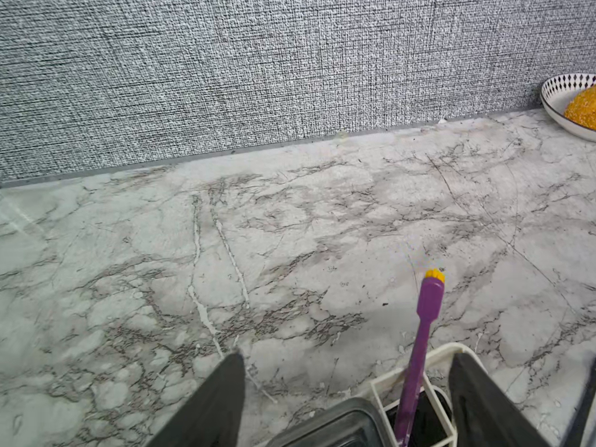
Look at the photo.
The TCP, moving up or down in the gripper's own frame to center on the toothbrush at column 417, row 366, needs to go 8.3 cm down.
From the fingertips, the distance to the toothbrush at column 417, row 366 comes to 11.2 cm.
